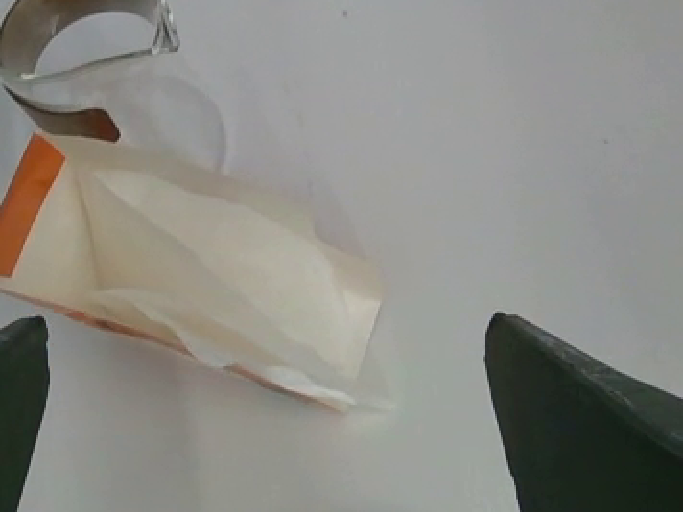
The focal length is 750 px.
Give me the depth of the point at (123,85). 27.0 centimetres
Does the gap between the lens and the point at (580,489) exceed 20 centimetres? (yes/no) No
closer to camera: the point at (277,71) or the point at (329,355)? The point at (329,355)
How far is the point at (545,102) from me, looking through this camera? 38.6 centimetres
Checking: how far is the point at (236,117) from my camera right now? 38.6 centimetres
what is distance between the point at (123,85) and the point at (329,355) 13.8 centimetres
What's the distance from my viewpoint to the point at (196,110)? 38.7 centimetres
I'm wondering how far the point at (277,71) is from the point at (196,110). 4.7 centimetres
